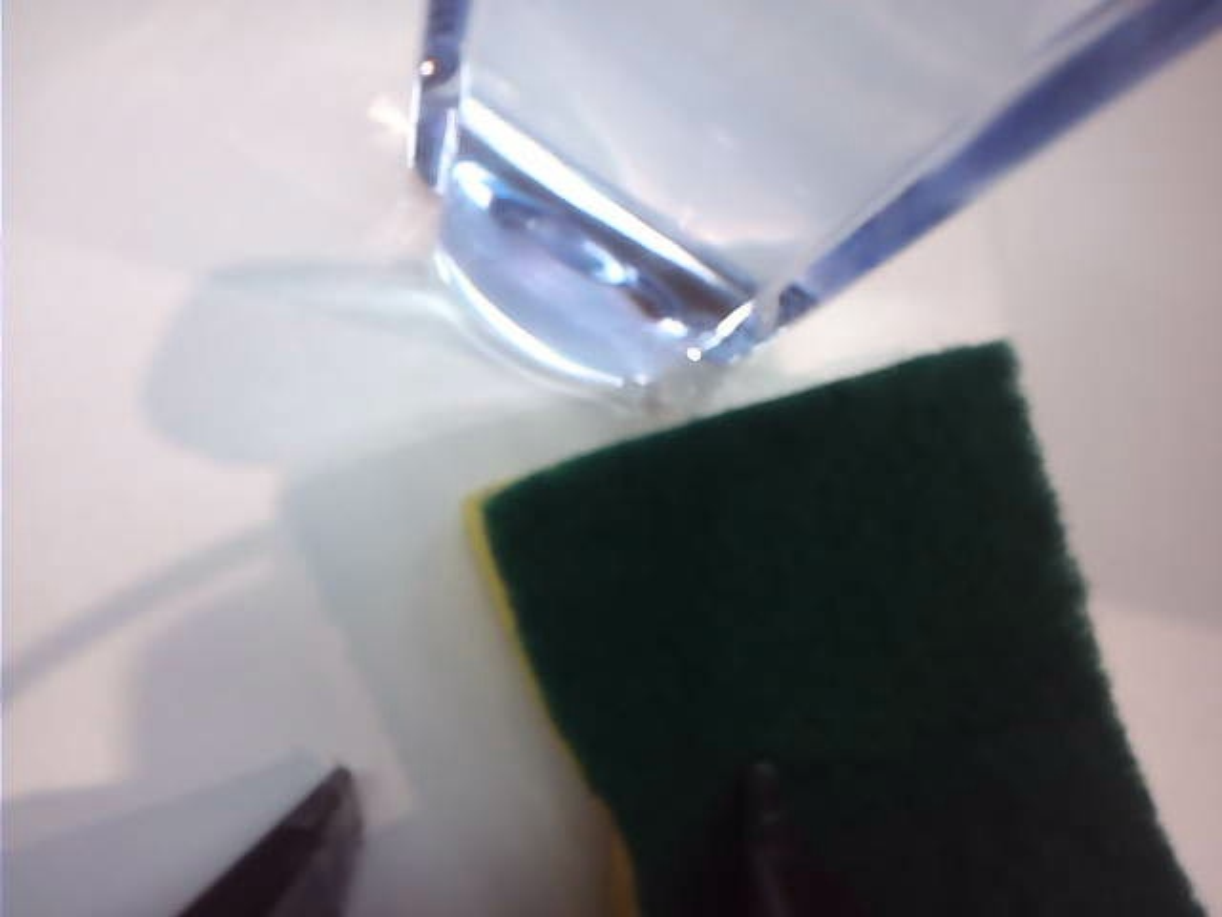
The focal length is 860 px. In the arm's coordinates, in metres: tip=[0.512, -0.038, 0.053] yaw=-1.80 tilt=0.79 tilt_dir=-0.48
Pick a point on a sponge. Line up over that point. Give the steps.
Sponge: at (821, 583)
Spot straight below the gripper: (529, 797)
Error right in the image ≈ 0.030 m
Error up in the image ≈ 0.025 m
Image right, in the arm's axes = (cos(yaw), sin(yaw)) = (cos(-1.80), sin(-1.80)) = (-0.227, -0.974)
Image up, in the arm's axes = (-sin(yaw), cos(yaw)) = (0.974, -0.227)
Move = error right × image right + error up × image up = 0.030 × (-0.227, -0.974) + 0.025 × (0.974, -0.227) = (0.018, -0.035) m
Target = tip + move = (0.512, -0.038) + (0.018, -0.035) = (0.530, -0.073) m
Distance to move = √(0.018² + (-0.035)²) = 0.039 m
Lined up before moving (within 0.02 m)? 0.039 ≥ 0.02, so no
